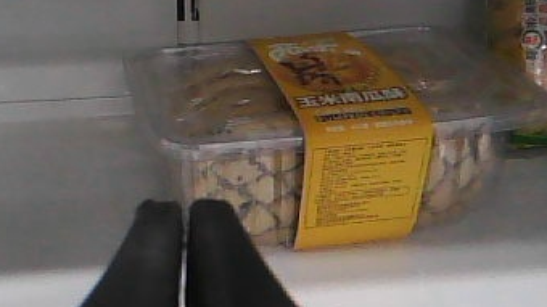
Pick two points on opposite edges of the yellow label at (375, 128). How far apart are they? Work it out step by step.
Real span ≈ 7.5 cm
Edge pixels: (304, 144), (431, 117)
Apparent span = sqrt((431 - 304)^2 + (144 - 117)^2) = 130 px
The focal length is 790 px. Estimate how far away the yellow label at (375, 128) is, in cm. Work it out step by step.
Depth = focal length * real span / apparent span = 790 * 7.5 / 130 = 45.6 cm
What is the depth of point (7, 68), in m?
0.648
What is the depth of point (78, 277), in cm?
47.2
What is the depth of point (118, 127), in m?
0.642
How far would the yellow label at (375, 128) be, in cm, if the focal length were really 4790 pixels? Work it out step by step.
Depth = focal length * real span / apparent span = 4790 * 7.5 / 130 = 276.3 cm
